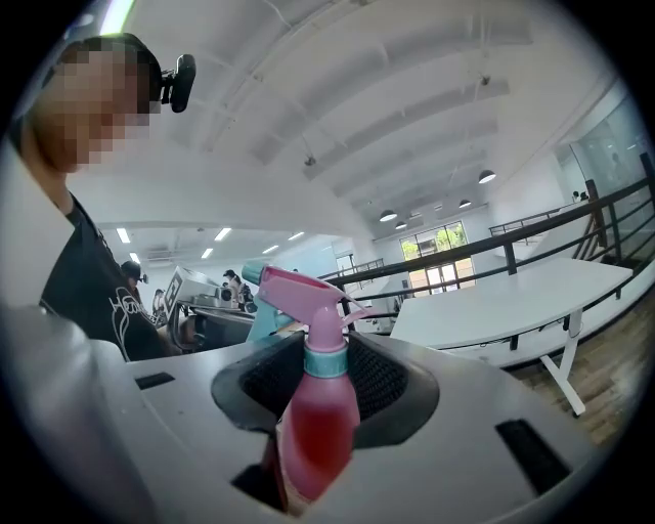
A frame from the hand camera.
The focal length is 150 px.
Depth check: is pixel (395, 161) in front of pixel (219, 270) from the camera's point of view? Yes.
Could you tell me how far apart pixel (395, 161) and pixel (232, 129) really are (m)? Answer in a sentence. They're about 4.63 m apart.
how far is it pixel (415, 213) to pixel (219, 270)
Use m. Tell me briefly. About 10.29 m.
Say the depth of pixel (412, 194). Use m. Tell me briefly. Roughly 6.32 m from the viewpoint.
